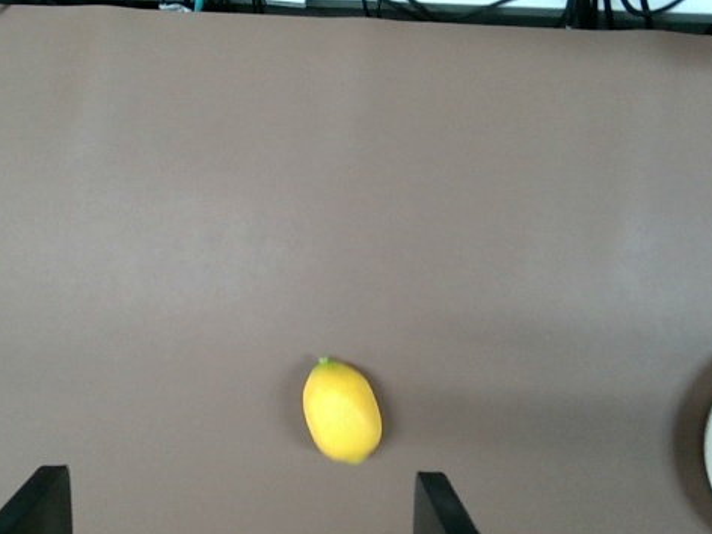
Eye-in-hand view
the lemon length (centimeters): 9.6
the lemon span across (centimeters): 6.7
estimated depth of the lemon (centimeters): 48.6
